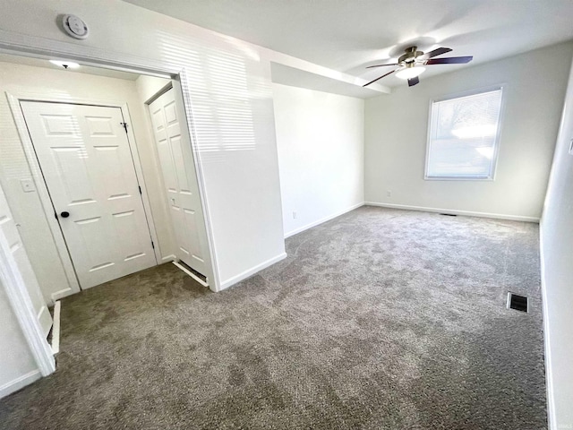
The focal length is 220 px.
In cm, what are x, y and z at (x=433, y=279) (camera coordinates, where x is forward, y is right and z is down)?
(235, 157, 69)

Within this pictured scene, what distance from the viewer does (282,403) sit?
127 cm

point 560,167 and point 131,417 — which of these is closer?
point 131,417

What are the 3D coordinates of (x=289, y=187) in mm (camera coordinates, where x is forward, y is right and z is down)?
(3852, 55, -479)

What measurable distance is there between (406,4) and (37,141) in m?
3.77

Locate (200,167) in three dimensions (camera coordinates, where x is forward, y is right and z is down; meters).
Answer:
(2.12, -0.83, -0.45)

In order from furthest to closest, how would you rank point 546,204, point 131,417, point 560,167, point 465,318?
point 546,204, point 560,167, point 465,318, point 131,417

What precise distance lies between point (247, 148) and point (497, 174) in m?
4.32

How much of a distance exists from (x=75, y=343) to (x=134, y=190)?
181cm

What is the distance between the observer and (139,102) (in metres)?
2.86

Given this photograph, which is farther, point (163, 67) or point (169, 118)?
point (169, 118)

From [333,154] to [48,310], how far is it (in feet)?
15.4

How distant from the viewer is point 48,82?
2.27 metres

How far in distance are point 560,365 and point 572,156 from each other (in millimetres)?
1597

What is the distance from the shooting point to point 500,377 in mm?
1318

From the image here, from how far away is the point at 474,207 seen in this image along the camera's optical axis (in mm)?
4145

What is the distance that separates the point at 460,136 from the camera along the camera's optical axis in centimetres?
407

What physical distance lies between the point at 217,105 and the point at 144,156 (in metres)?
1.50

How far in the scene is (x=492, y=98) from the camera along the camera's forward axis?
365cm

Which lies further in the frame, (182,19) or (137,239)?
(137,239)

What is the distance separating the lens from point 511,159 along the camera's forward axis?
144 inches

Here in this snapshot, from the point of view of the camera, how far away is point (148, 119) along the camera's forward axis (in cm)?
290

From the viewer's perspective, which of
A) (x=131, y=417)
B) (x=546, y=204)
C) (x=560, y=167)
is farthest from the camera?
(x=546, y=204)
